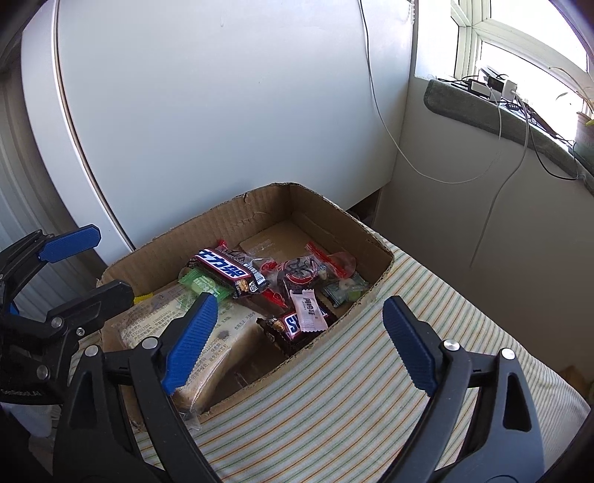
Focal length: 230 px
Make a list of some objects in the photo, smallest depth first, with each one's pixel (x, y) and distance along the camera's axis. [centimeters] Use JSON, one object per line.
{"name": "clear plastic food package", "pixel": [236, 333], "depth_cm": 15.3}
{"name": "snickers candy bar", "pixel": [285, 330], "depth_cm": 15.7}
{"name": "green wrapped candy", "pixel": [195, 280], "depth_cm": 17.8}
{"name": "snickers candy bar", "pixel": [244, 279], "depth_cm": 18.4}
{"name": "red wrapped snack", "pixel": [274, 297], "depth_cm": 19.6}
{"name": "clear plastic food package", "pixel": [351, 289], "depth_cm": 22.6}
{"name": "red wrapped snack", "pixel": [339, 265], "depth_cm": 23.3}
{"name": "brown cardboard box", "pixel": [276, 220], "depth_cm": 30.0}

